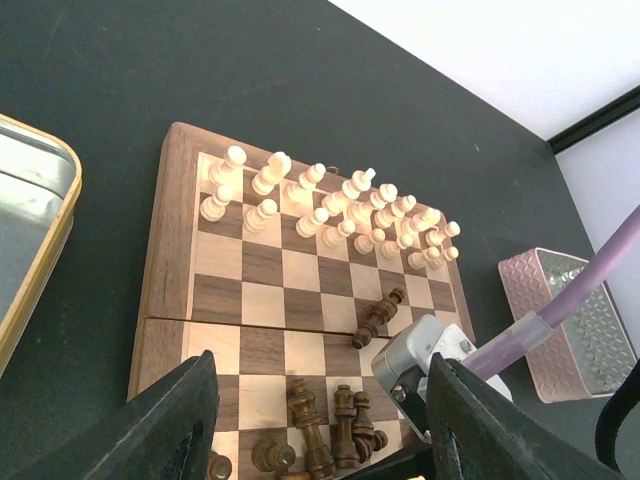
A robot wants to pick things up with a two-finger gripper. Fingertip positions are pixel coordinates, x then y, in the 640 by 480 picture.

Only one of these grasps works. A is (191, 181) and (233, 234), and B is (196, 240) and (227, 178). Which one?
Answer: A

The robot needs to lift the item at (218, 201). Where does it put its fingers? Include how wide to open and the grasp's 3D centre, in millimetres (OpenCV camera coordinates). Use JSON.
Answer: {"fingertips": [[197, 183], [228, 231]], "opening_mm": 38, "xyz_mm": [-71, -23, 255]}

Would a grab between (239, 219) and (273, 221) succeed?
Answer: Yes

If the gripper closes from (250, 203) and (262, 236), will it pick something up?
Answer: Yes

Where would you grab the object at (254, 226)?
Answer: [[254, 240], [256, 200]]

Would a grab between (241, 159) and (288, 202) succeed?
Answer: No

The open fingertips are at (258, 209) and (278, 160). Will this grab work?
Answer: Yes

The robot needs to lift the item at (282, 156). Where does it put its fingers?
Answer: [[258, 154], [272, 208]]

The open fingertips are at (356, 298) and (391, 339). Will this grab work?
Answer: Yes

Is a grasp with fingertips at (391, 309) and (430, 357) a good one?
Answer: No

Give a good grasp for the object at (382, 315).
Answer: [[360, 298], [390, 335]]

